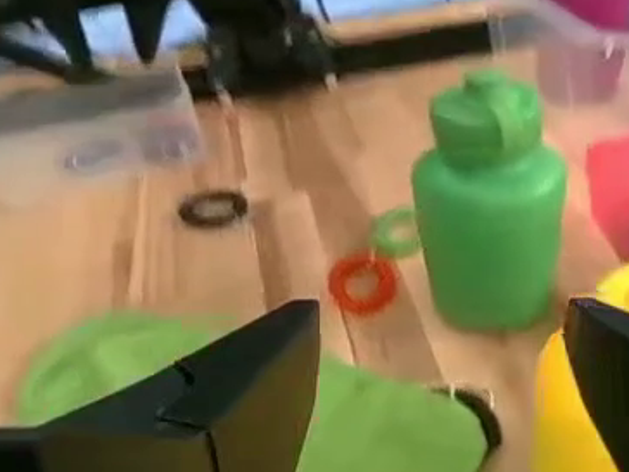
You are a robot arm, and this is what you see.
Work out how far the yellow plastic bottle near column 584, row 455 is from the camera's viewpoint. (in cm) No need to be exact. ~18 cm
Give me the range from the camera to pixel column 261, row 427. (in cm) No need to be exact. ~8 cm
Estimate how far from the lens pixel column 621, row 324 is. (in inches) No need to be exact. ~3 in
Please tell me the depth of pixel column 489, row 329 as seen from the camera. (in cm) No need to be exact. ~35 cm
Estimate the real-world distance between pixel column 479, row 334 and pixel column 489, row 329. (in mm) ~9 mm
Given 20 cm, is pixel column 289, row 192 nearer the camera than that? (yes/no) no
